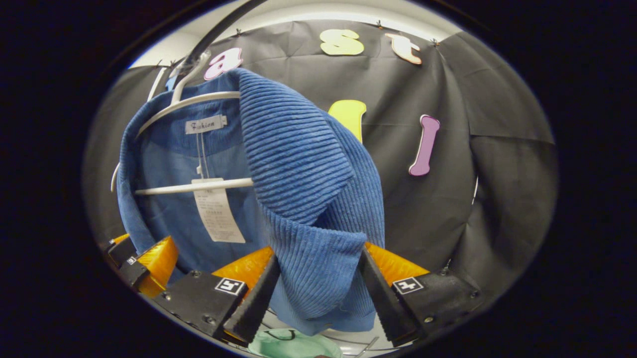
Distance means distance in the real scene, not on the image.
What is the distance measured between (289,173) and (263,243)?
0.362 ft

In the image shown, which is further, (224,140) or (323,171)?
(224,140)

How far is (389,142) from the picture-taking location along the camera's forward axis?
526 millimetres

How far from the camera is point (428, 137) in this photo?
1.722ft

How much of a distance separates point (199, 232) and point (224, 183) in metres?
0.12

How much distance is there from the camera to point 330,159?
0.10 meters

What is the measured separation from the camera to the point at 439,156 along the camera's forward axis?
55.1cm

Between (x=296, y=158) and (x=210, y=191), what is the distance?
101 millimetres

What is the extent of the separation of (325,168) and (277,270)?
3.66 inches

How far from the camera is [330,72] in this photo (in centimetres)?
45.5

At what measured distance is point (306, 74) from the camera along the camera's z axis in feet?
1.49

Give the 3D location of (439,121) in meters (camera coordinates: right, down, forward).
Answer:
(0.527, -0.310, 0.506)

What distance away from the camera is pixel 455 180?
1.858ft

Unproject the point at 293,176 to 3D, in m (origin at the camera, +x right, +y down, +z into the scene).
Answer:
(-0.014, -0.004, 0.087)

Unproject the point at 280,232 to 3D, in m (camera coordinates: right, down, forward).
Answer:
(-0.024, 0.035, 0.092)

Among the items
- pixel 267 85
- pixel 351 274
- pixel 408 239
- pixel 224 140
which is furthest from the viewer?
pixel 408 239

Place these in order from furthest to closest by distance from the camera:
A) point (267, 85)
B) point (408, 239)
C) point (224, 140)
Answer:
point (408, 239)
point (224, 140)
point (267, 85)

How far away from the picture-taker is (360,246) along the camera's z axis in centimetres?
10.0

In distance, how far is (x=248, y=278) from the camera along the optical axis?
0.07 metres

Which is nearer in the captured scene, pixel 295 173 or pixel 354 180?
pixel 295 173

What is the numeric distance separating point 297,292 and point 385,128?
58.6 cm

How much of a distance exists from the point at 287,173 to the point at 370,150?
19.71 inches
